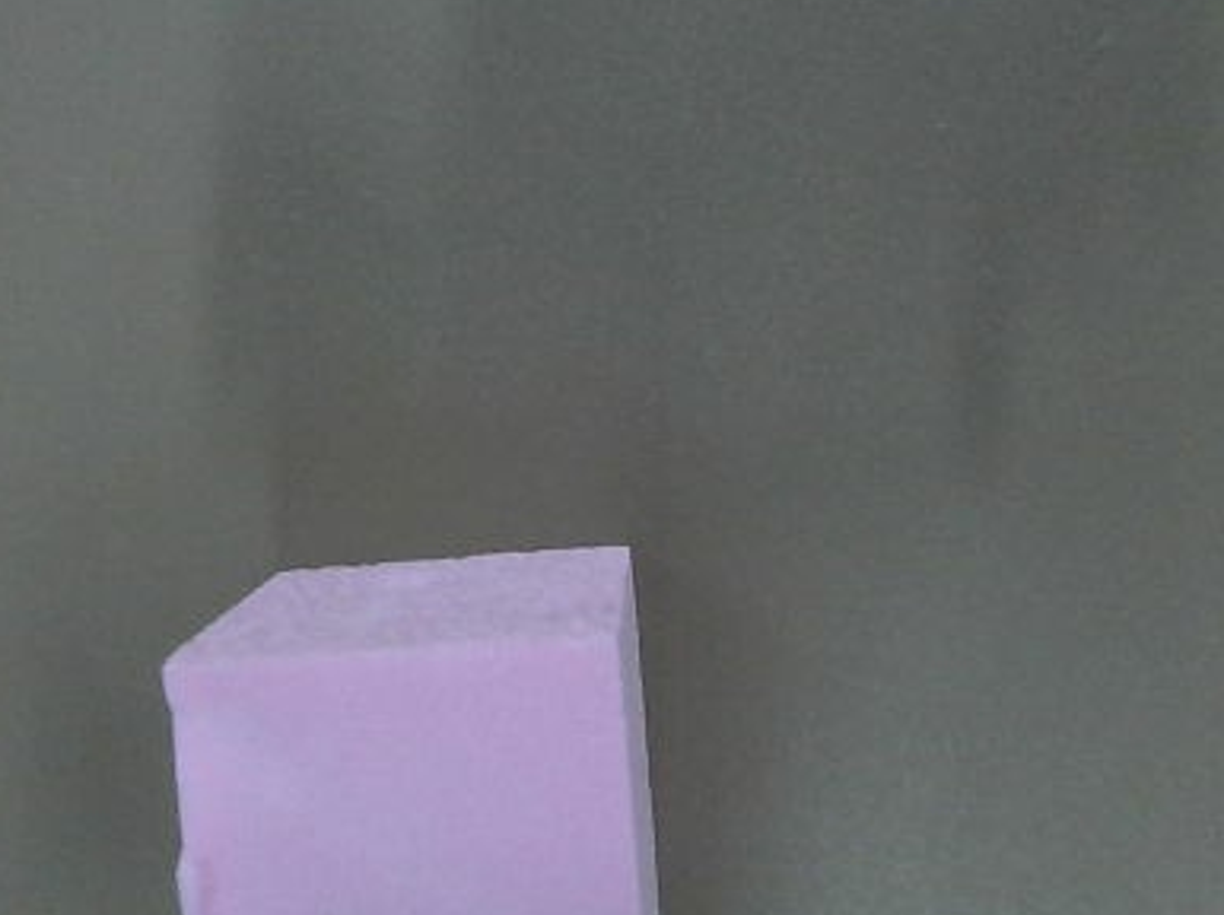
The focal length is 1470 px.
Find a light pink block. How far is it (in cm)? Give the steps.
Pixel: (411, 738)
Opposite edges: (183, 854), (650, 824)
Size in the image = √((650 - 183)² + (854 - 824)²) = 468 px
True size ≈ 6.0 cm
Distance from the camera = focal length × true size / size in the image = 1470 × 6.0 / 468 = 18.8 cm
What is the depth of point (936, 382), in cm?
24.4
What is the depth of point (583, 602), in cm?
20.6
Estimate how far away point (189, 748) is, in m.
0.19
